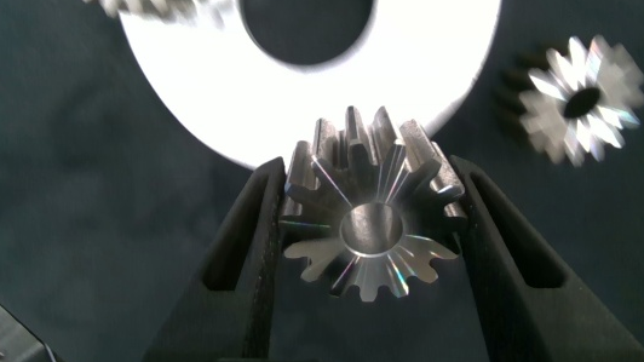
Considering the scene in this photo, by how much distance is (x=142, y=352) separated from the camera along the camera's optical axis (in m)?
0.209

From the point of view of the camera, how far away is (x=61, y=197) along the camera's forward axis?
17.8 centimetres

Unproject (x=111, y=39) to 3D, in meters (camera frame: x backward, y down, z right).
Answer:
(-0.153, -0.055, -0.081)

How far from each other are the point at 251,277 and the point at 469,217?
0.184 ft

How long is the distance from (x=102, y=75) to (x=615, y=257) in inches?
9.51

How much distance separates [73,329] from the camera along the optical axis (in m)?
0.205

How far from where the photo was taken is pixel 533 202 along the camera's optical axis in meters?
0.174

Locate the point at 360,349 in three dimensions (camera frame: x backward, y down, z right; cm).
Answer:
(-20.6, 8.9, 2.0)

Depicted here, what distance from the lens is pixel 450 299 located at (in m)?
0.194

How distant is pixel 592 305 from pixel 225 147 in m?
0.133

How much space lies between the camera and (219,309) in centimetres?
7.1

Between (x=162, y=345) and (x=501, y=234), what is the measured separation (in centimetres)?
7.6

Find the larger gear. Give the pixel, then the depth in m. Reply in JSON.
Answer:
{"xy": [368, 217], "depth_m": 0.102}

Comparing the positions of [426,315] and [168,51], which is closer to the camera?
[168,51]

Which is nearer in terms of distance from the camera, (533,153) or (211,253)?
(211,253)

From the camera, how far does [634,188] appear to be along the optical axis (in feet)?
0.558

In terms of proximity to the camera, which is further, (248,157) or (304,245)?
(248,157)

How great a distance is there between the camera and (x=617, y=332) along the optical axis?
0.065 meters
